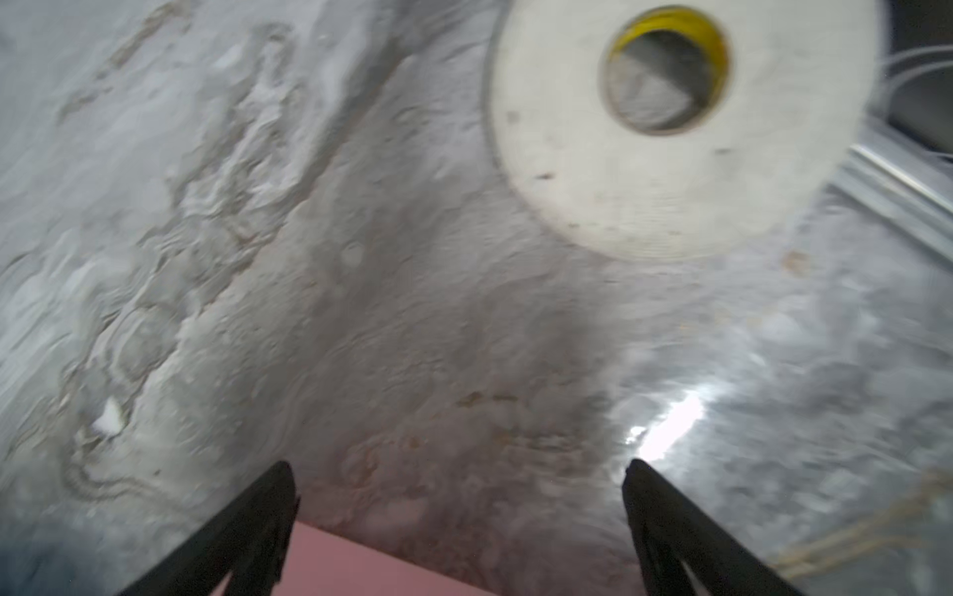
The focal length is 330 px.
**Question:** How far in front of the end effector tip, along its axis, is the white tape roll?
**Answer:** ~5.7 cm.

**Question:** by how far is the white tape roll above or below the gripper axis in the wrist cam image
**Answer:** Up by 6.4 cm.

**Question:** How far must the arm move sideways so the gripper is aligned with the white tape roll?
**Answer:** Right by 6.1 cm.

